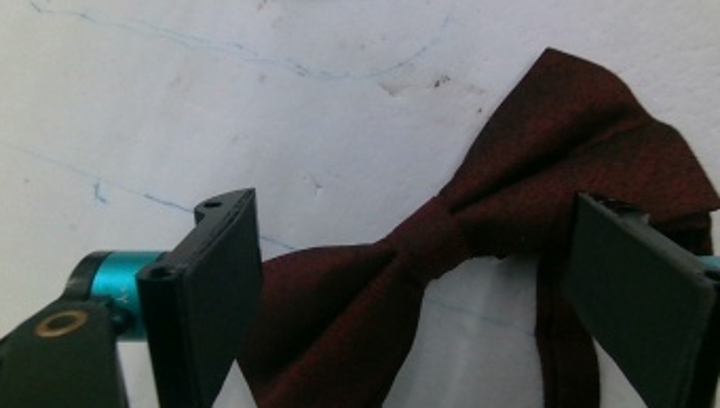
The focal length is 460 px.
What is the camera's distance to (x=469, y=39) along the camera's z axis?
0.135 metres

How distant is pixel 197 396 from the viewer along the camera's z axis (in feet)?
0.218

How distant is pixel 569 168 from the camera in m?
0.095

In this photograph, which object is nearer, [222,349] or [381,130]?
[222,349]

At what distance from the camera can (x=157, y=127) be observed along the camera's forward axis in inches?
5.97

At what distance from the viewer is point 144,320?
6.4cm

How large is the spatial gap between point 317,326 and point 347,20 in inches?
3.75

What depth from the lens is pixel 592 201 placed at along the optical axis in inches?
3.32

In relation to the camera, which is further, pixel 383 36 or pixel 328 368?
pixel 383 36

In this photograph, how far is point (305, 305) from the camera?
0.101 meters

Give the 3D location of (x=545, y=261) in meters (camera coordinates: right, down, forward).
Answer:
(0.047, 0.014, 0.116)

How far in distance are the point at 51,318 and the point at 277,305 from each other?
47 mm

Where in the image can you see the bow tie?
(573, 134)

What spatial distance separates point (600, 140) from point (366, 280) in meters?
0.058

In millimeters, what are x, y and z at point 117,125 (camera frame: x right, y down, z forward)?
(-82, -26, 155)

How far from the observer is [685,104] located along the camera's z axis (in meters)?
0.119

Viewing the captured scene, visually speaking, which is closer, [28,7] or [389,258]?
[389,258]

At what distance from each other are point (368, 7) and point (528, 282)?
9.5 cm
